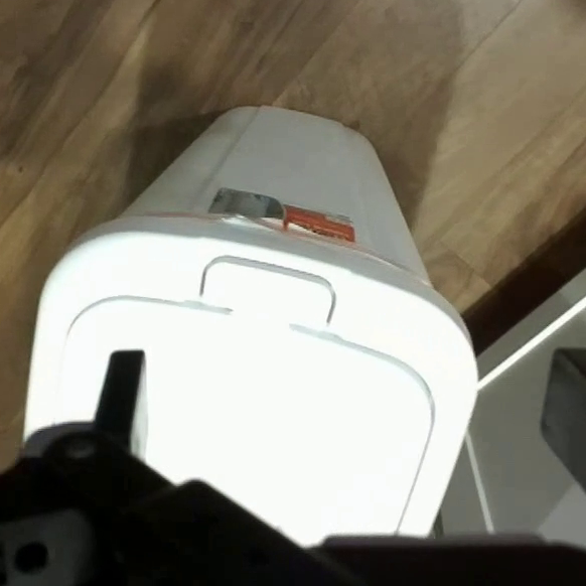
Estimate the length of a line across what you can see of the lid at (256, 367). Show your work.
True size: about 30.4 cm
Edge pixels: (46, 283), (458, 448)
Size in pixels = sqrt((458 - 46)^2 + (448 - 283)^2) = 444 px
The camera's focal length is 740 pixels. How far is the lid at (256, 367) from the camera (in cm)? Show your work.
Depth = focal length * true size / size in pixels = 740 * 30.4 / 444 = 50.7 cm
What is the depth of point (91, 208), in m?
1.12
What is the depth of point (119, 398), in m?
0.13
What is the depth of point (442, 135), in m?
0.99
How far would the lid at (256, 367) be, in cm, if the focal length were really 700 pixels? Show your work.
Depth = focal length * true size / size in pixels = 700 * 30.4 / 444 = 47.9 cm
